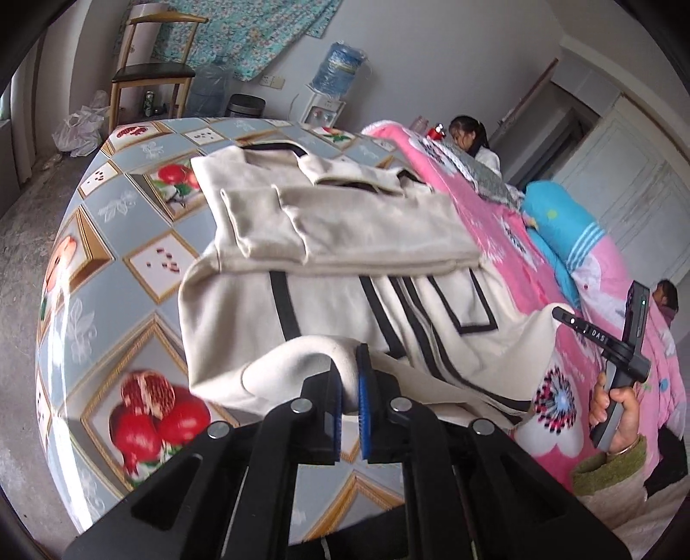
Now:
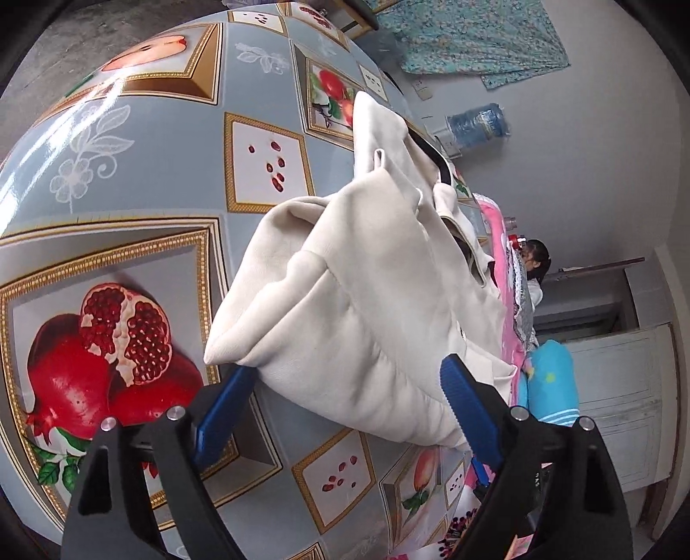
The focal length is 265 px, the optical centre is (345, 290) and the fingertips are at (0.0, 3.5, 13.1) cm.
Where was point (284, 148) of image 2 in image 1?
[166, 247]
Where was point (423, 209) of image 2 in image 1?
[287, 194]
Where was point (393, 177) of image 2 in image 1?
[244, 198]
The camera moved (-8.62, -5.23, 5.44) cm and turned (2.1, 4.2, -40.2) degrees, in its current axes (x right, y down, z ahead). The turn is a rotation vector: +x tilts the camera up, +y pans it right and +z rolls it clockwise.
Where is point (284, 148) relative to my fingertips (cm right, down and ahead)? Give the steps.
Match in image 1: (166, 247)
Lens distortion: too large to triangulate
Depth by eye ≈ 15.9 cm
Right of the camera ≈ -4.1 cm
Down from the camera ≈ -9.6 cm
Offset = (right, down, depth) - fingertips = (-4.1, -9.6, 15.9) - (0.0, 3.5, 13.1) = (-4.1, -13.1, 2.8) cm
Is that point where the fingertips would close? no
